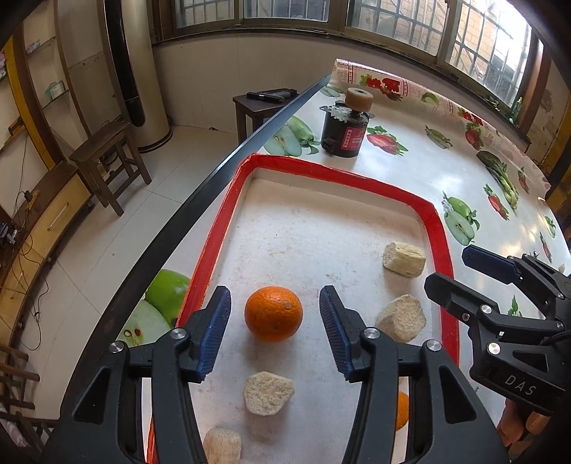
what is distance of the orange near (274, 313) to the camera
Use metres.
0.120

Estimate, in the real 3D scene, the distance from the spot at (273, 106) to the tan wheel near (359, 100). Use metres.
0.868

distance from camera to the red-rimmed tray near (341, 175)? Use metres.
0.199

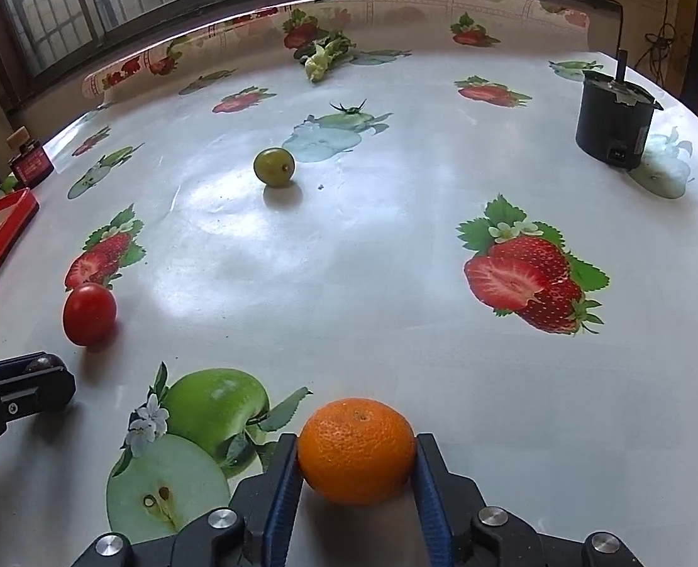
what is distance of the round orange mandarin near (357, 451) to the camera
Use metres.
0.097

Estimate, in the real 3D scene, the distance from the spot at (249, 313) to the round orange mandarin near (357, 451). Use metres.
0.098

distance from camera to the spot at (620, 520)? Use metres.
0.090

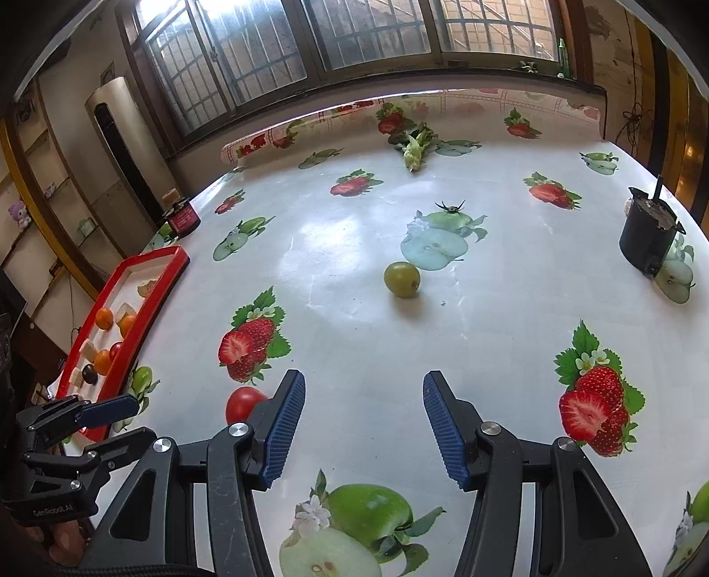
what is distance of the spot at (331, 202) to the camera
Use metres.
0.346

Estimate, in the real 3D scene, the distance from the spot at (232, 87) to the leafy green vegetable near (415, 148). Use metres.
1.740

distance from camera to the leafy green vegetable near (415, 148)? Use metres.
0.353

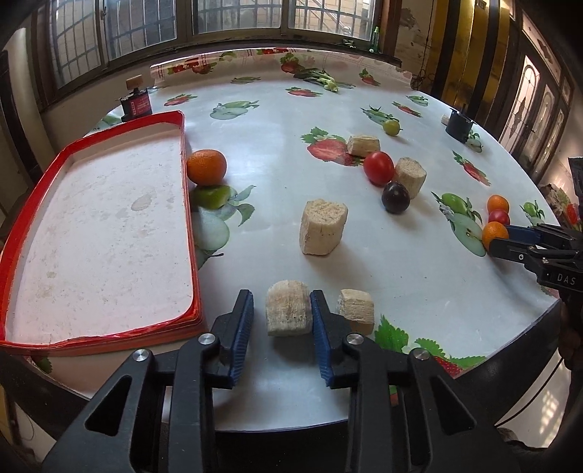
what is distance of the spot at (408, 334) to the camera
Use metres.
0.114

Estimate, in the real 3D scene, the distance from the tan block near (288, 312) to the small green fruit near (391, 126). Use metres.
0.318

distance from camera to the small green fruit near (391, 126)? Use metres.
0.281

